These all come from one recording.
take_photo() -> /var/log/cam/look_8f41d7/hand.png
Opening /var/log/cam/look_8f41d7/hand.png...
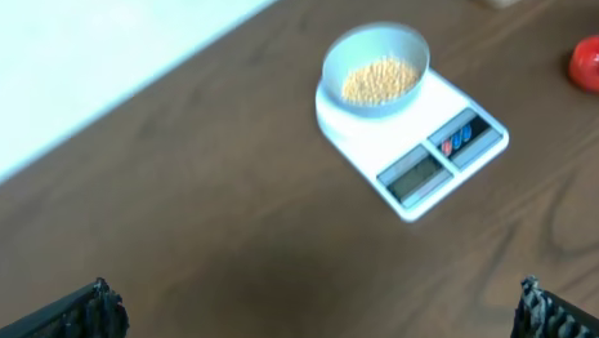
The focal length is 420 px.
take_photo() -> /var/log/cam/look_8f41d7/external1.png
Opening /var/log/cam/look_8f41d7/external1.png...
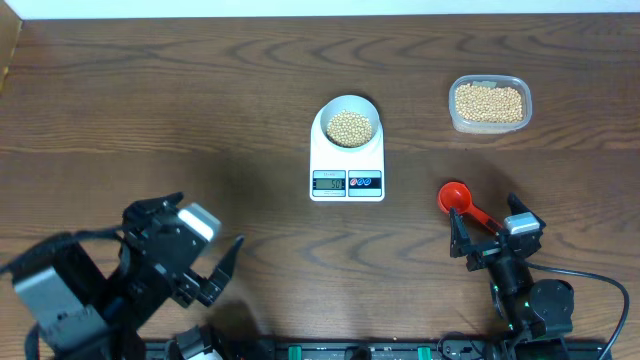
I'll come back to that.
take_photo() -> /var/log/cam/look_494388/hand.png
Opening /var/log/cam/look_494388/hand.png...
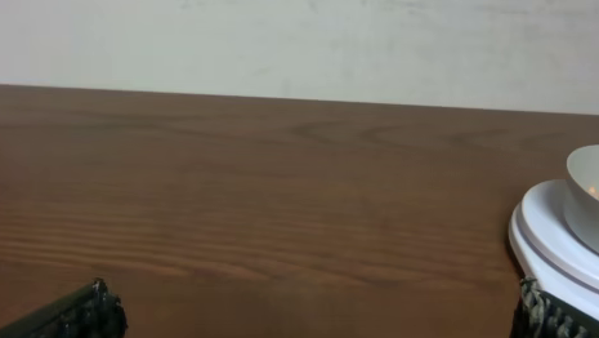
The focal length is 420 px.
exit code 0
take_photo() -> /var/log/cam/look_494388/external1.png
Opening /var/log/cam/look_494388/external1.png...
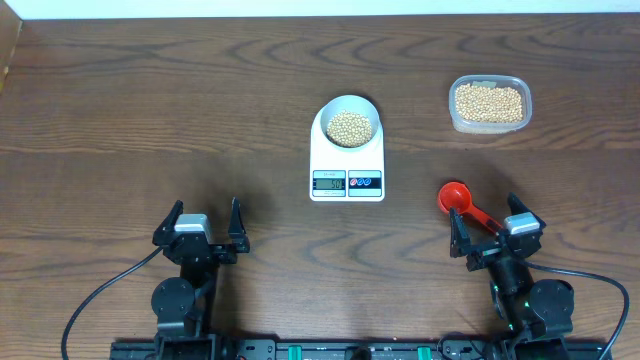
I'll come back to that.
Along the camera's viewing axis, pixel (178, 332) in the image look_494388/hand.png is 27.0 centimeters out.
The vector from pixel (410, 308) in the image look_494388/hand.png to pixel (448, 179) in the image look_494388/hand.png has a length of 17.2 centimeters.
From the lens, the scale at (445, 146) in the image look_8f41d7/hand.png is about 45.8 centimeters away.
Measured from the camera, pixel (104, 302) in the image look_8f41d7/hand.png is 9.7 centimeters away.
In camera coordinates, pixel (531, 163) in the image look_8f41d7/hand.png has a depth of 44.1 centimeters.
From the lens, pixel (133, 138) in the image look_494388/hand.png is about 47.1 centimeters away.
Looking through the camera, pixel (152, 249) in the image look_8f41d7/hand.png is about 51.3 centimeters away.
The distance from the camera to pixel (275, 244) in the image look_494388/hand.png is 33.6 centimeters.
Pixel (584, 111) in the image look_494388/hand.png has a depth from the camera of 61.0 centimeters.
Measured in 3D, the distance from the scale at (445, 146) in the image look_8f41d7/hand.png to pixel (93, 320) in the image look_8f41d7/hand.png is 42.5 centimeters.
